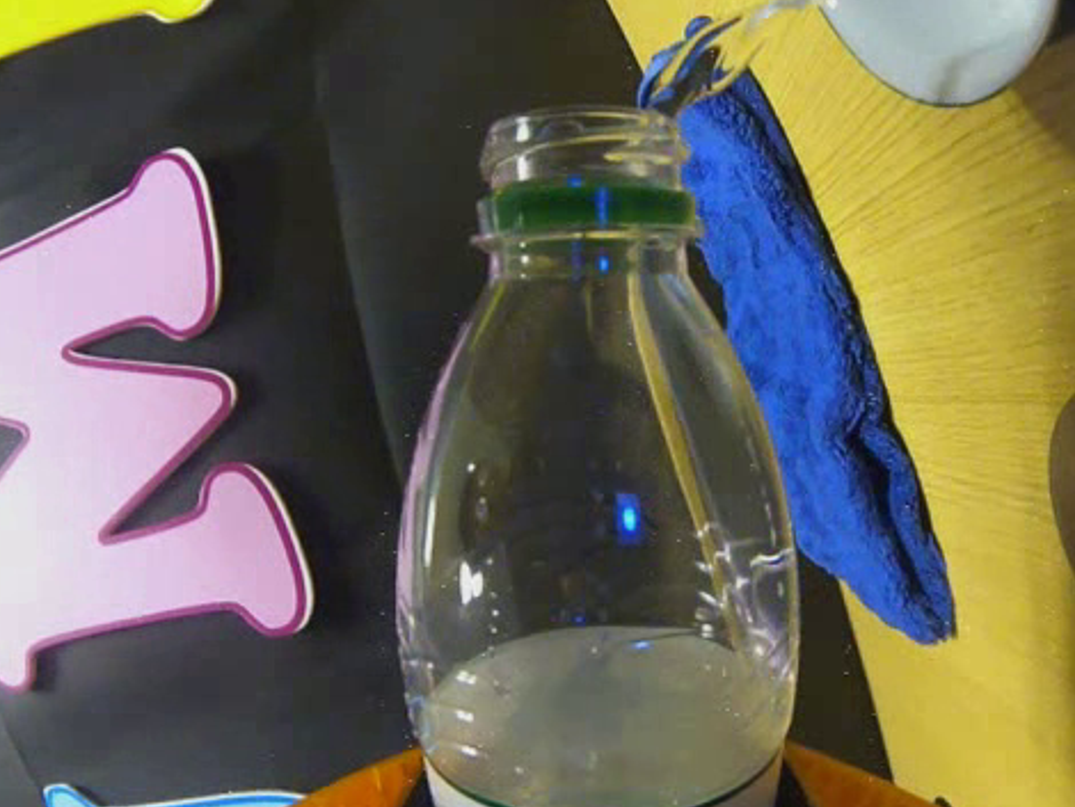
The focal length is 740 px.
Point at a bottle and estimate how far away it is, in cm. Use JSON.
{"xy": [600, 565], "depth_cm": 9.1}
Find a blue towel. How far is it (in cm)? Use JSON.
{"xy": [794, 314], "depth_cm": 35.0}
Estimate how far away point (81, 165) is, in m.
0.414
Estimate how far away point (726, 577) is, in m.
0.095
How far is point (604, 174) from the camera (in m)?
0.093
